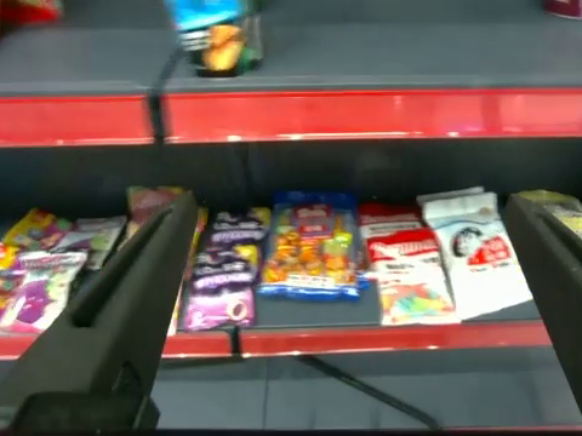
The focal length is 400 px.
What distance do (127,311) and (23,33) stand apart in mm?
495

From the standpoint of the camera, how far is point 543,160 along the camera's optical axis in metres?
0.722

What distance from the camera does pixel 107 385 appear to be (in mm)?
73

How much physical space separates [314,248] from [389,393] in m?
0.461

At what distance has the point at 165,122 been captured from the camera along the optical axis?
0.345 meters

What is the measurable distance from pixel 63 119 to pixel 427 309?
0.537 m

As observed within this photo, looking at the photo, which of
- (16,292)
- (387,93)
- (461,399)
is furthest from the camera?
(461,399)

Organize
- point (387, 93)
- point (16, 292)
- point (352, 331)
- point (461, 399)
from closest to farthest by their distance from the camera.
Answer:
point (387, 93), point (352, 331), point (16, 292), point (461, 399)

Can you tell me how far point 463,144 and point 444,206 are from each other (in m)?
0.121

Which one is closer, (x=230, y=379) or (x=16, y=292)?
(x=16, y=292)

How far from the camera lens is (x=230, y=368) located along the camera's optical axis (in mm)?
968

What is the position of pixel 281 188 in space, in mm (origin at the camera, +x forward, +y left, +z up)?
(796, 17, 58)

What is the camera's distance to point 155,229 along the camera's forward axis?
0.359 ft

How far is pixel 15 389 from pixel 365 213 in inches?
28.48

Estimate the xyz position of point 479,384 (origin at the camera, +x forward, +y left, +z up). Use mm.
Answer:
(904, -449, -398)

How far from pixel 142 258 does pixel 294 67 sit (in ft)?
0.968

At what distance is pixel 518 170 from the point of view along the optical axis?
0.740 metres

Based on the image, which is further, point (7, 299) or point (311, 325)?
point (7, 299)

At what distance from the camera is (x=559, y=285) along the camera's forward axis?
3.54 inches

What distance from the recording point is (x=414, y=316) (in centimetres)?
61.2

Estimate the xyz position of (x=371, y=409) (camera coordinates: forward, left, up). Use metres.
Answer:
(0.887, -0.185, -0.440)

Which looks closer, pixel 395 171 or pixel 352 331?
pixel 352 331

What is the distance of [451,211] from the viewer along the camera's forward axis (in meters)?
0.695
